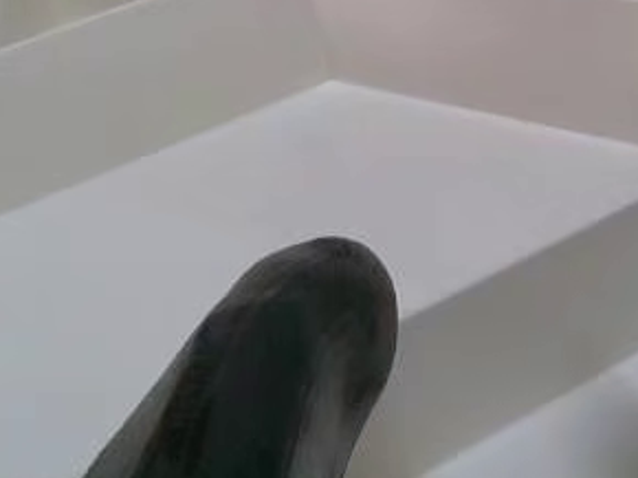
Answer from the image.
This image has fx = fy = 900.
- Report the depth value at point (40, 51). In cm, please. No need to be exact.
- Somewhere near 19 cm.
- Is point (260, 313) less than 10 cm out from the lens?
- yes
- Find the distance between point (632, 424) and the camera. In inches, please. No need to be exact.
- 5 in or so.
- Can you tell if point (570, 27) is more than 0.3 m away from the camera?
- no
